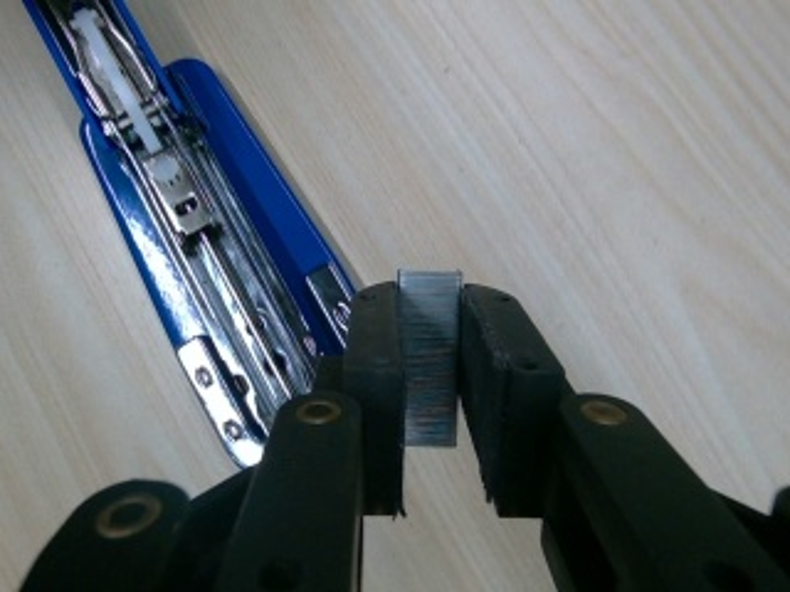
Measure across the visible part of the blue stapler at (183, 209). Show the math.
Real span ≈ 5.0 cm
Opposite edges: (127, 238), (272, 165)
Apparent span = sqrt((272 - 127)^2 + (238 - 165)^2) = 162 px
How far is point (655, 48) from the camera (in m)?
0.18
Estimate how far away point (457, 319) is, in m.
0.10
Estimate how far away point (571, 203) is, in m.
0.18
